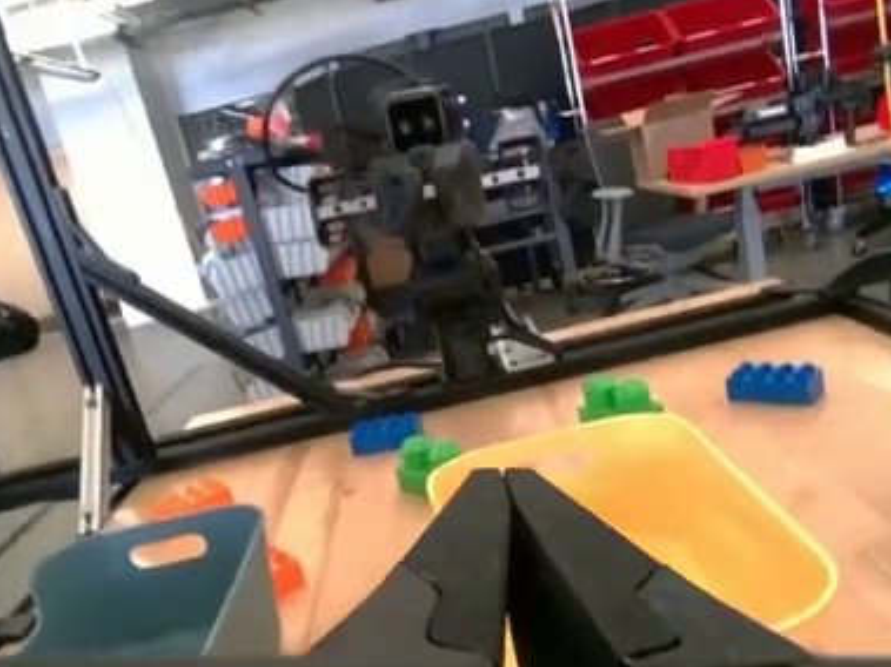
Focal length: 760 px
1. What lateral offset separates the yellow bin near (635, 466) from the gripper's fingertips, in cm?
10.6 centimetres to the right
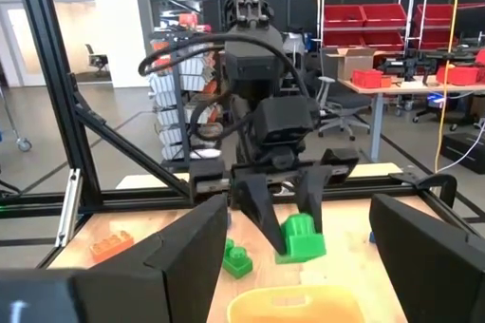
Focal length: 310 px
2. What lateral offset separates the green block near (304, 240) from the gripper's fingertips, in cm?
2.0 centimetres to the right
